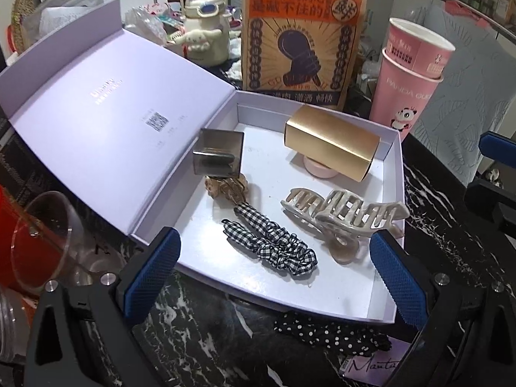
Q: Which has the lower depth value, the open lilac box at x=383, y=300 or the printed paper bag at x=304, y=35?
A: The open lilac box.
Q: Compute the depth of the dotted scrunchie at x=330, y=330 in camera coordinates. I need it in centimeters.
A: 14.8 cm.
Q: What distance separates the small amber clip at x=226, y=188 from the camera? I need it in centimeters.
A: 24.4 cm.
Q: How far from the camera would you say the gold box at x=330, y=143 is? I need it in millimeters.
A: 234 mm.
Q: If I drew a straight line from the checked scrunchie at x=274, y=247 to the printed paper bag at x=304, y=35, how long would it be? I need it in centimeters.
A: 24.4 cm.
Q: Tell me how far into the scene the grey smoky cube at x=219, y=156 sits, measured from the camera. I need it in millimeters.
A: 199 mm.
